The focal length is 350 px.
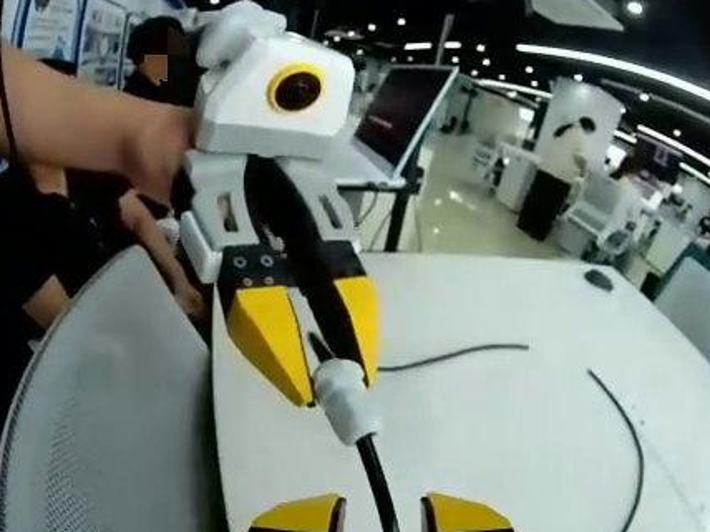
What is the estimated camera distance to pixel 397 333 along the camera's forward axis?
488mm

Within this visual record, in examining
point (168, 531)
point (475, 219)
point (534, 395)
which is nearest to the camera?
point (168, 531)

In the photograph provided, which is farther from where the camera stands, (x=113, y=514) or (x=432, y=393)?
(x=432, y=393)

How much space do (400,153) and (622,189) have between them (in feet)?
8.780

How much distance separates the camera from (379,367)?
16.74 inches

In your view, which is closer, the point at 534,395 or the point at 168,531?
the point at 168,531

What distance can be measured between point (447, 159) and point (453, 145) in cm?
39.5

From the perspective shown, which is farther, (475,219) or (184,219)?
(475,219)

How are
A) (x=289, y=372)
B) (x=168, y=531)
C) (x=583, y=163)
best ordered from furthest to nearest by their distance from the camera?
1. (x=583, y=163)
2. (x=168, y=531)
3. (x=289, y=372)

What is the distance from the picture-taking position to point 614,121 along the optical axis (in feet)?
14.543

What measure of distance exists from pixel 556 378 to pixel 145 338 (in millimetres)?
551

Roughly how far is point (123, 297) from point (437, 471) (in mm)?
355

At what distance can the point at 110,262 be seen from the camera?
0.926ft

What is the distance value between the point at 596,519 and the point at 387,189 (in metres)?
0.608

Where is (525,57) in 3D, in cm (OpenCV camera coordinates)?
(283.8, -382.4, 484.5)

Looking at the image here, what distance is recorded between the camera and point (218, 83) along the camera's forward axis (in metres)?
0.134

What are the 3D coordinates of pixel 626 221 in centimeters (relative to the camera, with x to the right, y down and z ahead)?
(235.9, -51.7, 241.6)

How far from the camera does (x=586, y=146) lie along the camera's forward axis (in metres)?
2.763

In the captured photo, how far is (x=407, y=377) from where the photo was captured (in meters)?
0.418

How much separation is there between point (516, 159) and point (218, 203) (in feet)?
14.517

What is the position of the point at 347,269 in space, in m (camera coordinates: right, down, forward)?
(-0.003, 0.001, 0.157)

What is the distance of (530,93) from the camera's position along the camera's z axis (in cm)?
523.2

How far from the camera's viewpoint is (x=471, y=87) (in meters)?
5.407
